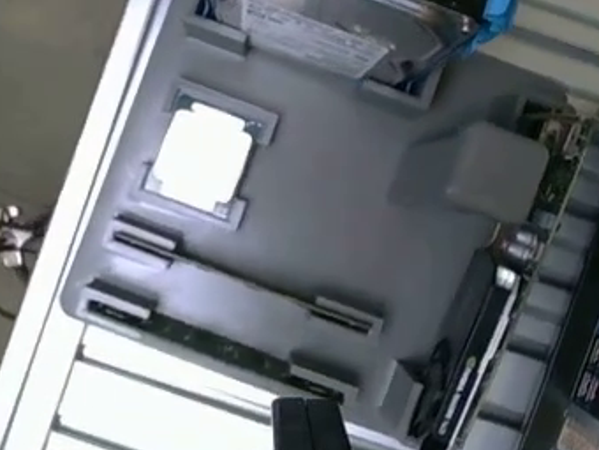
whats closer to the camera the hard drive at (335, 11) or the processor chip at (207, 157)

the hard drive

